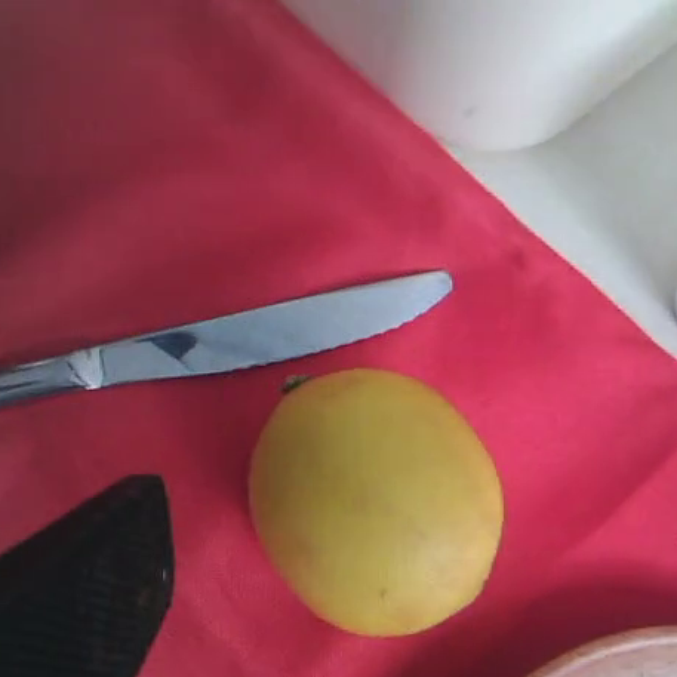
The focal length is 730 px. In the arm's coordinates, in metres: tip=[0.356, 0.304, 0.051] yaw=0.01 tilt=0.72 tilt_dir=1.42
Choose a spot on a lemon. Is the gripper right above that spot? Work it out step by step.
Lemon: at (378, 489)
Where the gripper would land: (431, 542)
Error right in the image ≈ -0.011 m
Error up in the image ≈ 0.010 m
Image right, in the arm's axes = (cos(yaw), sin(yaw)) = (cos(0.01), sin(0.01)) = (1.000, 0.010)
Image up, in the arm's axes = (-sin(yaw), cos(yaw)) = (-0.010, 1.000)
Move = error right * image right + error up * image up = -0.011 * (1.000, 0.010) + 0.010 * (-0.010, 1.000) = (-0.011, 0.010) m
Goal = tip + move = (0.356, 0.304) + (-0.011, 0.010) = (0.345, 0.314) m
Distance to move = sqrt((-0.011)^2 + 0.010^2) = 0.015 m
Lined up (within 0.02 m)? 0.015 < 0.02, so yes
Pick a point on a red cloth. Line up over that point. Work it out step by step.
Red cloth: at (184, 162)
Where the gripper would land: (431, 542)
Error right in the image ≈ -0.070 m
Error up in the image ≈ 0.113 m
Image right, in the arm's axes = (cos(yaw), sin(yaw)) = (cos(0.01), sin(0.01)) = (1.000, 0.010)
Image up, in the arm's axes = (-sin(yaw), cos(yaw)) = (-0.010, 1.000)
Move = error right * image right + error up * image up = -0.070 * (1.000, 0.010) + 0.113 * (-0.010, 1.000) = (-0.071, 0.112) m
Goal = tip + move = (0.356, 0.304) + (-0.071, 0.112) = (0.285, 0.416) m
Distance to move = sqrt((-0.071)^2 + 0.112^2) = 0.133 m
Lined up before moving (within 0.02 m)? 0.133 >= 0.02, so no
